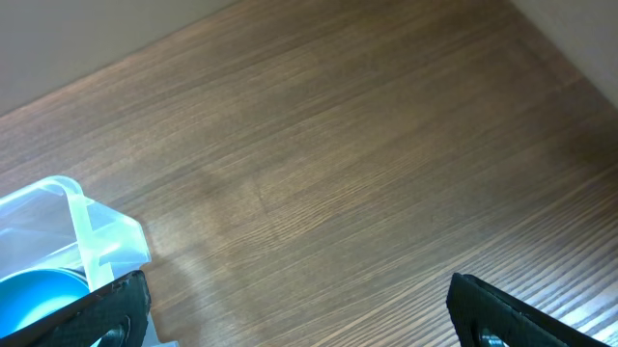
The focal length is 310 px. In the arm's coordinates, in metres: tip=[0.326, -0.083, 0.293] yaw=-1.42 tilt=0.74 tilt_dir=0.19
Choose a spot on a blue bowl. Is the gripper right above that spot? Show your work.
Blue bowl: at (37, 290)
Going straight down, the gripper lands at: (315, 276)
Error right in the image: about -0.312 m
Error up in the image: about -0.018 m
Image right, in the arm's axes = (cos(yaw), sin(yaw)) = (cos(-1.42), sin(-1.42)) = (0.150, -0.989)
Image up, in the arm's axes = (-sin(yaw), cos(yaw)) = (0.989, 0.150)
Move = error right * image right + error up * image up = -0.312 * (0.150, -0.989) + (-0.018) * (0.989, 0.150) = (-0.065, 0.306) m
Goal = tip + move = (0.326, -0.083) + (-0.065, 0.306) = (0.261, 0.223) m
Length of the move = sqrt((-0.065)^2 + 0.306^2) = 0.313 m
Lined up (within 0.02 m)? 0.313 >= 0.02, so no
